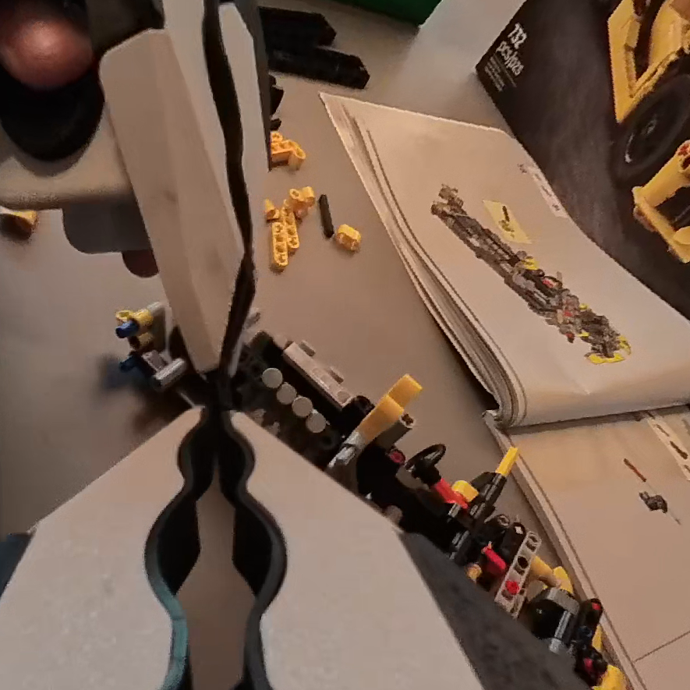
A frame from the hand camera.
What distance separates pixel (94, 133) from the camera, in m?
0.143
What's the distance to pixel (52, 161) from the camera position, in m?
0.144
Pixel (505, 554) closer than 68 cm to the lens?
Yep.
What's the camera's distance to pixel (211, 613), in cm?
21.0
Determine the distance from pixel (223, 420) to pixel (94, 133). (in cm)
7.1
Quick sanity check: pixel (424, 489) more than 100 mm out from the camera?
Yep.
